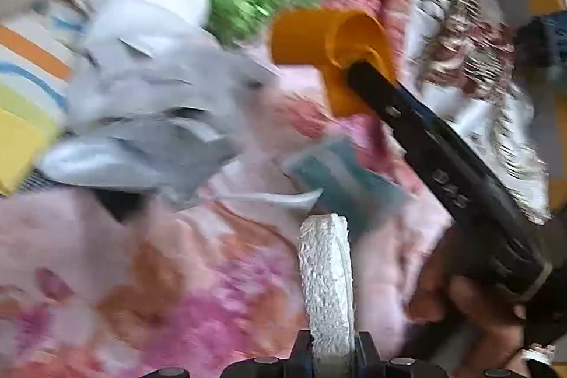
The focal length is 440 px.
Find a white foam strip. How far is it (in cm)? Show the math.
Pixel: (327, 280)
Edges: (312, 340), (354, 337)
Span in pixels = √((354 - 312)² + (340 - 337)²) = 42 px
Actual span ≈ 1.2 cm
Distance from the camera = focal length × actual span / span in pixels = 440 × 1.2 / 42 = 12.6 cm
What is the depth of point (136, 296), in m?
0.253
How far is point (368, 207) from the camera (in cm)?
37.0
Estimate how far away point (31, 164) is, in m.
0.202
